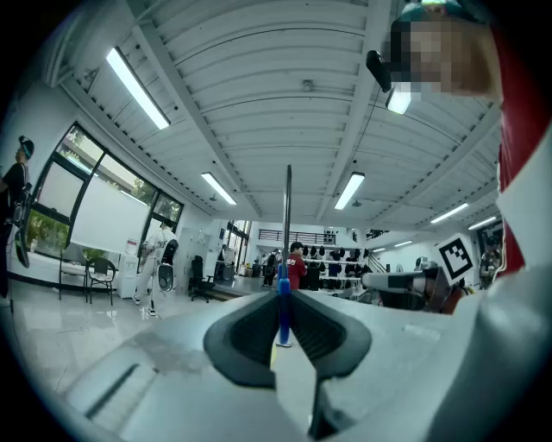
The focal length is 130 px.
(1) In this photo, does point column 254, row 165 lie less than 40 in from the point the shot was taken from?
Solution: Nope
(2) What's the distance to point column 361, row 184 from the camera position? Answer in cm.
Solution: 227.0
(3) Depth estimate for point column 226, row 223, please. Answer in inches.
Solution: 204.0
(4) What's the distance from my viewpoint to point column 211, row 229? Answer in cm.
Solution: 462.8
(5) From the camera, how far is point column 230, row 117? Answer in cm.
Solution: 133.9
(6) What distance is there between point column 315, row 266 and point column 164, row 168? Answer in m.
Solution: 4.369
